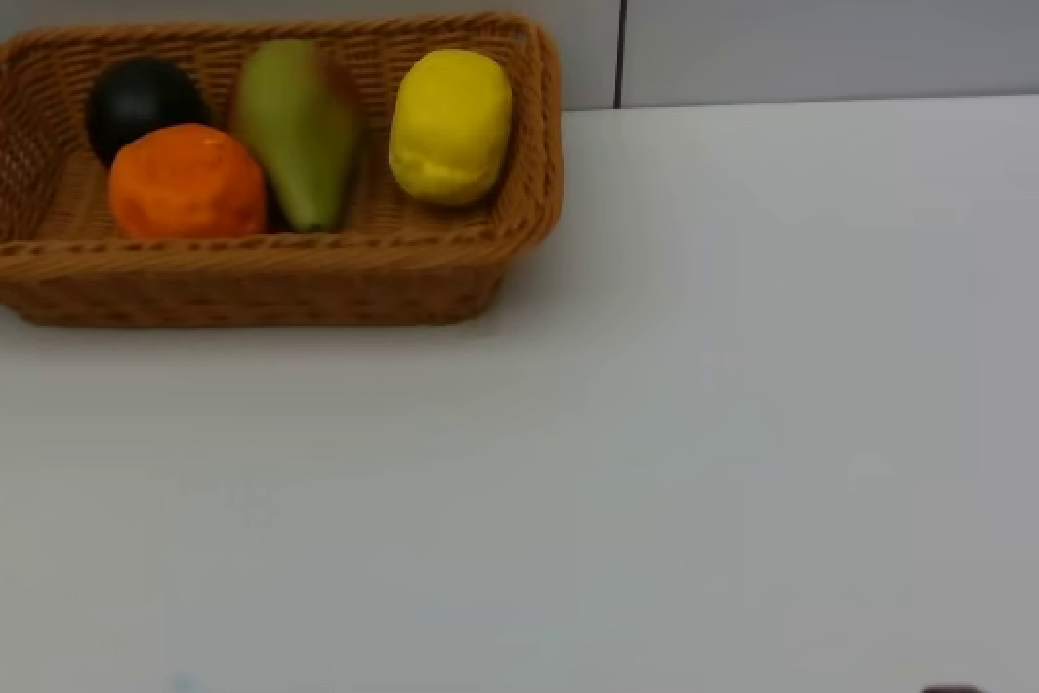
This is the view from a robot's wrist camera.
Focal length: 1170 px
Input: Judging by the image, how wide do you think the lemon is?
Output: About 5.5cm
